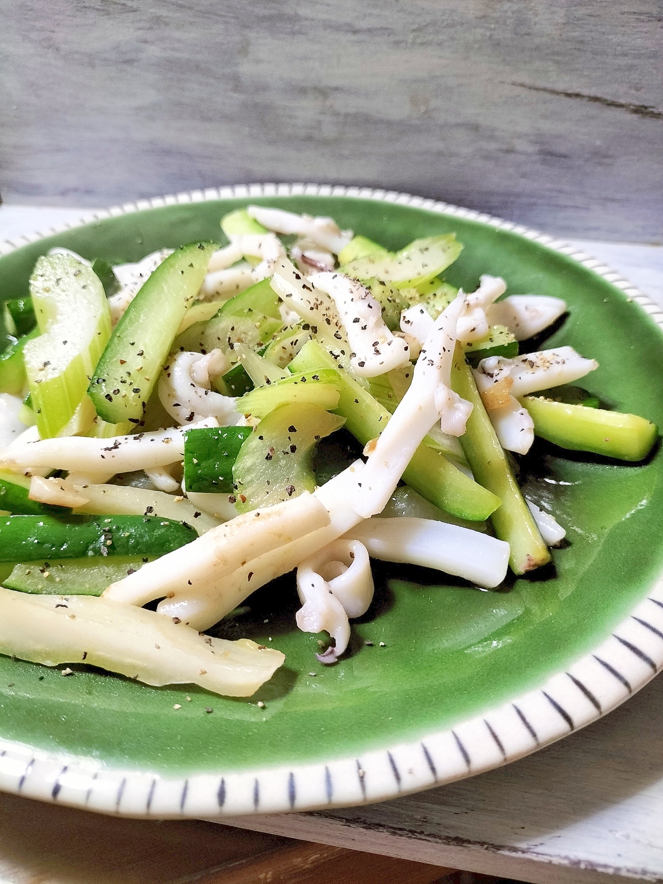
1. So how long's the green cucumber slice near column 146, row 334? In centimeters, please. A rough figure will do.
about 5 cm
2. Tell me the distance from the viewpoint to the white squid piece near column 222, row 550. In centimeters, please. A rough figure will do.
about 18 cm
